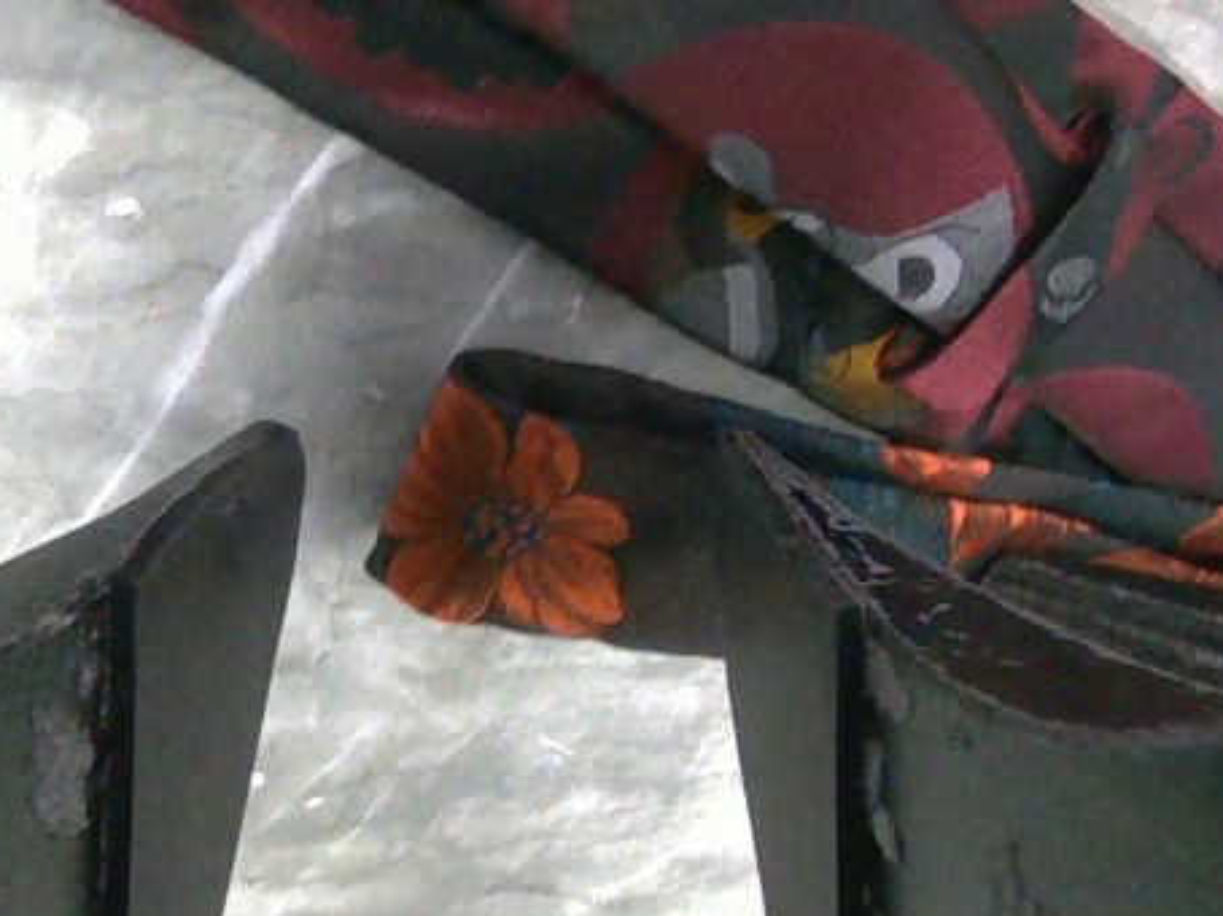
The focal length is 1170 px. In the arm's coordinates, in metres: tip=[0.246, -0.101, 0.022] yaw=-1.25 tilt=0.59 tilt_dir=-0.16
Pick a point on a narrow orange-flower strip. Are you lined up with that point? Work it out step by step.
Narrow orange-flower strip: pixel (505, 537)
Spot straight below the gripper: (487, 424)
Offset right in the picture: about 0.002 m
Offset up in the picture: about -0.016 m
Picture right, in the arm's axes = (cos(yaw), sin(yaw)) = (cos(-1.25), sin(-1.25)) = (0.315, -0.949)
Picture up, in the arm's axes = (-sin(yaw), cos(yaw)) = (0.949, 0.315)
Move = offset right * picture right + offset up * picture up = 0.002 * (0.315, -0.949) + (-0.016) * (0.949, 0.315) = (-0.015, -0.007) m
Goal = tip + move = (0.246, -0.101) + (-0.015, -0.007) = (0.231, -0.108) m
Distance to move = sqrt((-0.015)^2 + (-0.007)^2) = 0.017 m
Lined up (within 0.02 m)? 0.017 < 0.02, so yes
